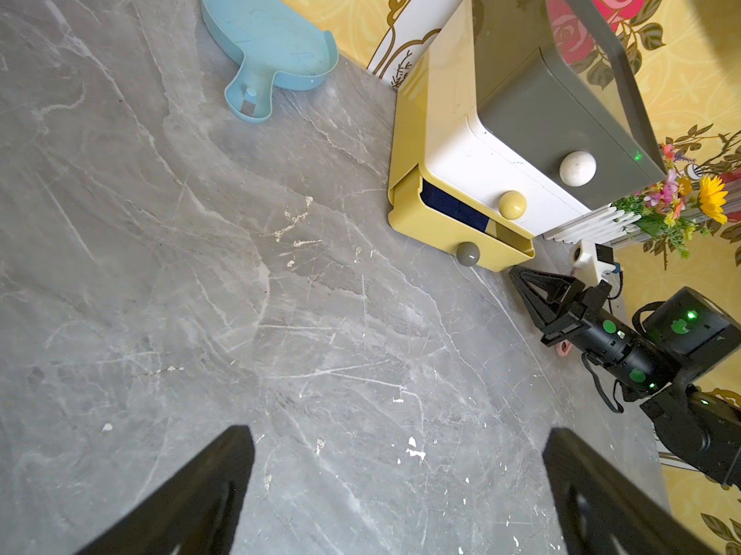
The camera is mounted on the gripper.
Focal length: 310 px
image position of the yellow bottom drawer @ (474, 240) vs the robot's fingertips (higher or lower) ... higher
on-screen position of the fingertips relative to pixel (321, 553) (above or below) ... above
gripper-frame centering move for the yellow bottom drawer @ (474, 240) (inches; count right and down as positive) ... (3.8, 2.0)
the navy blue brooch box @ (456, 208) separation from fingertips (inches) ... 11.5
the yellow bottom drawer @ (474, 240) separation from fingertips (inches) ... 11.9
